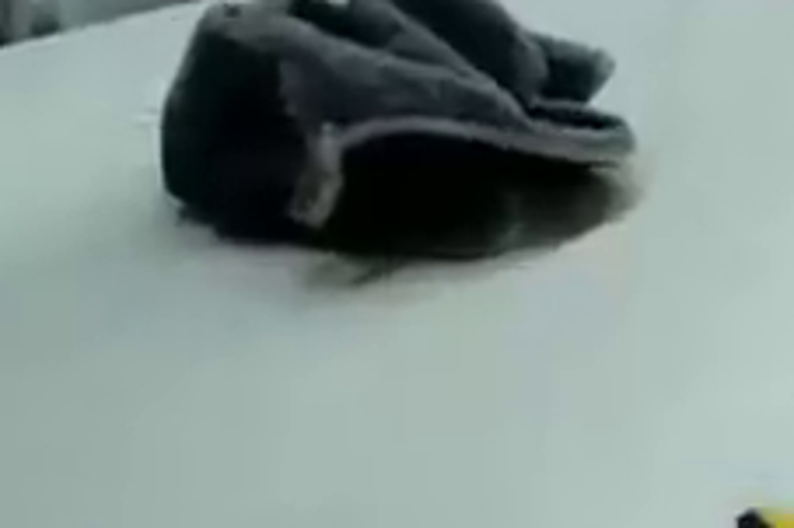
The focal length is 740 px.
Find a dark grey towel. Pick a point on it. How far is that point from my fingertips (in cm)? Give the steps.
Where the fingertips would meet: pixel (353, 469), depth ≈ 12.4 cm
Dark grey towel: pixel (397, 117), depth ≈ 30.1 cm
Forward = object depth − fingertip depth = 30.1 − 12.4 = 17.7 cm
Right of the fingertips ≈ 1.5 cm
Down from the fingertips ≈ -7.9 cm
Total distance = √(forward² + right² + down²) = √(17.7² + 1.5² + (-7.9)²) = 19.4 cm
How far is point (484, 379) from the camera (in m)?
0.236
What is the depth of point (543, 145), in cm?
31.5
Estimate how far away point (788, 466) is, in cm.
17.6
